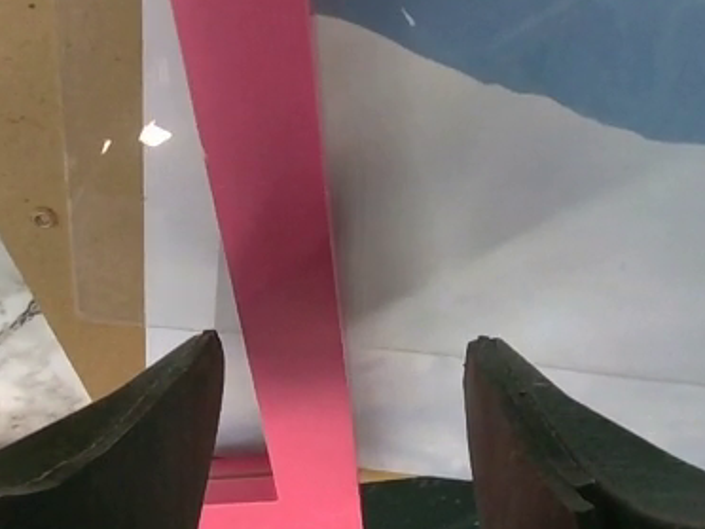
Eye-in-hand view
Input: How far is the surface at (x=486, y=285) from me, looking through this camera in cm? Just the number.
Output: 17.1
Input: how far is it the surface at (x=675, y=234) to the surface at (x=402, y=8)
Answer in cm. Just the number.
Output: 8.1
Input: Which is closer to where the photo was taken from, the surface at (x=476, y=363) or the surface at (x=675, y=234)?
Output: surface at (x=476, y=363)
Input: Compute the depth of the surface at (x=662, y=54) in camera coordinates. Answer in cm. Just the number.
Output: 13.7
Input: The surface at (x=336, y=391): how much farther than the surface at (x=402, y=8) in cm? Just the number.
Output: 3.4
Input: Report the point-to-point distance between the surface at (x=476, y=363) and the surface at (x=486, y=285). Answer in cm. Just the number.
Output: 4.4
